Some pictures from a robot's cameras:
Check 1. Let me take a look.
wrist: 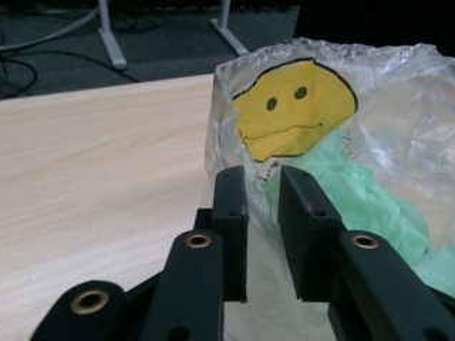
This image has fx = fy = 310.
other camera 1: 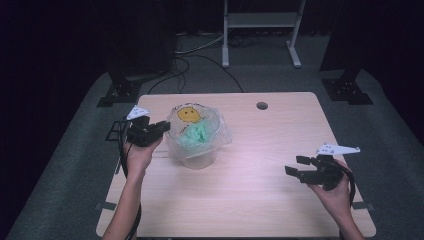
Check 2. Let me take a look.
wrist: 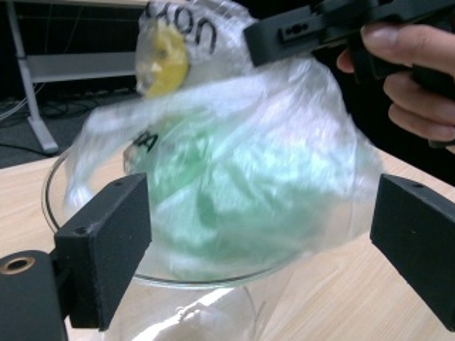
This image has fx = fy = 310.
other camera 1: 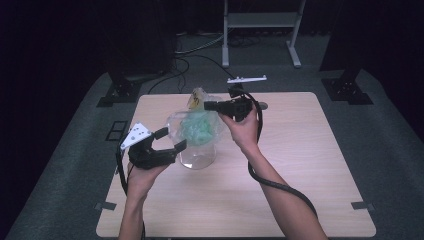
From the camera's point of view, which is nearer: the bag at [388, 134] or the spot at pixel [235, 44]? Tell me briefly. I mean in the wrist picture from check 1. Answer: The bag at [388, 134] is closer.
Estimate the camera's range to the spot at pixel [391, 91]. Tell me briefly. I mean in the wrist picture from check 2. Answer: It's 20.1 centimeters away.
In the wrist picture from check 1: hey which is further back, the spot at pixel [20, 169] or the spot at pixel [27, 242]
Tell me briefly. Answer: The spot at pixel [20, 169] is the farther one.
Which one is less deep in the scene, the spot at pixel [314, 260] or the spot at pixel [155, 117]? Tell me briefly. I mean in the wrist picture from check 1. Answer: the spot at pixel [314, 260]
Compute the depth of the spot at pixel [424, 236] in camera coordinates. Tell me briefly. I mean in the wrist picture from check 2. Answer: Somewhere near 7.8 centimeters.
